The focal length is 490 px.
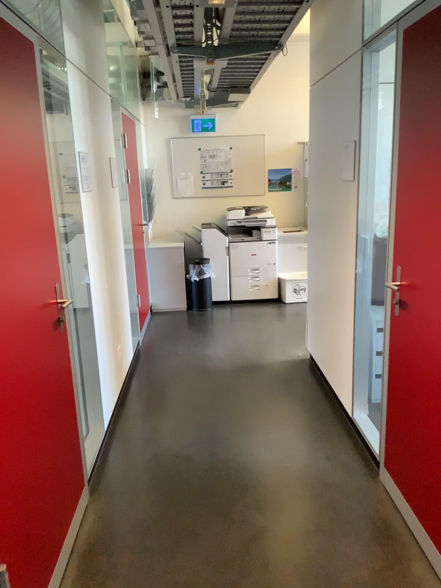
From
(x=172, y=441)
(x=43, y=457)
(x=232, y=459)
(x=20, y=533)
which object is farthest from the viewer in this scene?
(x=172, y=441)

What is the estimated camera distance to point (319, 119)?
3.12 m

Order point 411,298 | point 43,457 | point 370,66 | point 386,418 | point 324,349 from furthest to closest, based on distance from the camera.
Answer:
point 324,349 > point 370,66 > point 386,418 > point 411,298 > point 43,457

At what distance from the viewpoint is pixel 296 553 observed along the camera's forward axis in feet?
6.69

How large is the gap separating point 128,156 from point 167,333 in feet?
5.77

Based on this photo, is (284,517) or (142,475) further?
(142,475)

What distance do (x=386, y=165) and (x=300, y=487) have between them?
5.55 feet

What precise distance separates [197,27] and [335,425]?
8.21 feet

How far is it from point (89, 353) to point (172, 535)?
1.04 m

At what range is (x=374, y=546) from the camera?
2061 millimetres

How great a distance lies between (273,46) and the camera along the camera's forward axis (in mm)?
3053

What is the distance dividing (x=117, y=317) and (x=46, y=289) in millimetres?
1580

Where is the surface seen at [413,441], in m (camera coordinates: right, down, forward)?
(0.83, 0.65, 2.07)

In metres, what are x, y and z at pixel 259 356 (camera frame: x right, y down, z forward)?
(0.35, 0.60, 4.24)

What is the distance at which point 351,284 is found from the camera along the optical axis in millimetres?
2934

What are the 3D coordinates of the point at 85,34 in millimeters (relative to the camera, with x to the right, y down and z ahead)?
(-752, -1414, 2719)

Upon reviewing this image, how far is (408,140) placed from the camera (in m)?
1.94

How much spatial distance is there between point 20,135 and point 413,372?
5.86 feet

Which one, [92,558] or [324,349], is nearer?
[92,558]

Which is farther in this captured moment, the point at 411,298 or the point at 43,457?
the point at 411,298

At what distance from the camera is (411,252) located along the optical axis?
2.03 m

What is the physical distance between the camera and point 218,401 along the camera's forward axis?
11.2 feet

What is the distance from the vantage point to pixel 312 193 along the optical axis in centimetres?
328
